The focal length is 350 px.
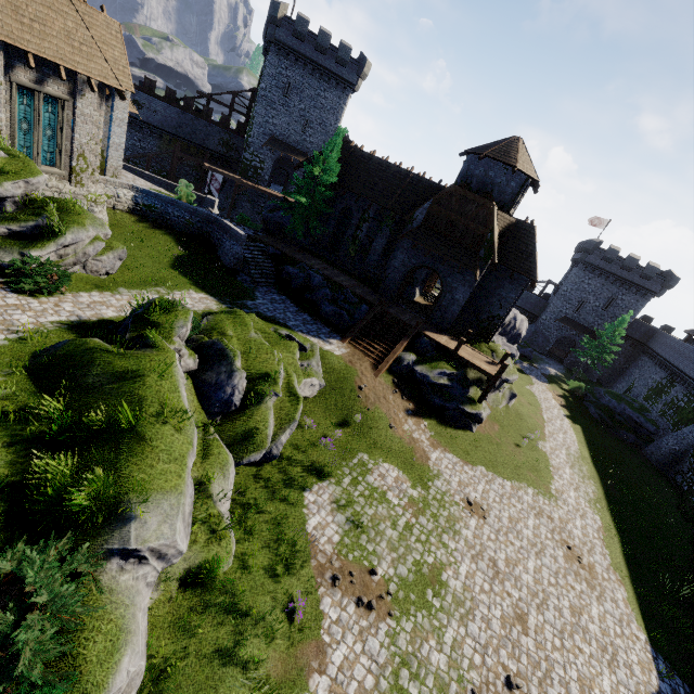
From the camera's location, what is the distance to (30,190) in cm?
1447

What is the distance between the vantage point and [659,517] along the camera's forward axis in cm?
2366

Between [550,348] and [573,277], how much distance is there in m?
12.3

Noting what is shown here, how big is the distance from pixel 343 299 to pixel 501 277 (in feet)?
39.2

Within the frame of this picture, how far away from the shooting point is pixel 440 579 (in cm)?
1272

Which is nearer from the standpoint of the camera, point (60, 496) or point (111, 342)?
point (60, 496)

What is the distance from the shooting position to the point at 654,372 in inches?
1745

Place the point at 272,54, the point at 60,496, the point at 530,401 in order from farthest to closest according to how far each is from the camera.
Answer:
the point at 272,54 → the point at 530,401 → the point at 60,496

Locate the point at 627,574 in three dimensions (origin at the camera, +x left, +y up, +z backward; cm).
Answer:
(-1401, -1135, -1734)

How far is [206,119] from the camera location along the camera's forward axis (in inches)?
1629

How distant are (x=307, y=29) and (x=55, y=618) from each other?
160ft

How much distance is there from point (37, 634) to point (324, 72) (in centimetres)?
4936

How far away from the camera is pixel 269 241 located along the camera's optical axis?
2775 cm

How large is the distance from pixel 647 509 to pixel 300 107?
165 ft

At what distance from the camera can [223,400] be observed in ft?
42.7

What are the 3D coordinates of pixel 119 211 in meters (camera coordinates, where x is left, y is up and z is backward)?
(15.28, 9.08, -23.34)

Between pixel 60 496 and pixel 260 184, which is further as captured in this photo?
pixel 260 184

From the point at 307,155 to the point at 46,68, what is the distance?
1198 inches

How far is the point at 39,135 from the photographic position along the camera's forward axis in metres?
17.5

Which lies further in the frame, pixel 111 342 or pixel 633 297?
pixel 633 297

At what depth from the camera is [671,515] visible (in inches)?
974

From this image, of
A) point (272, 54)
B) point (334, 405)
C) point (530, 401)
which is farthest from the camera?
point (272, 54)

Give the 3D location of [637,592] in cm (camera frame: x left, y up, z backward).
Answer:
(-1382, -1170, -1653)
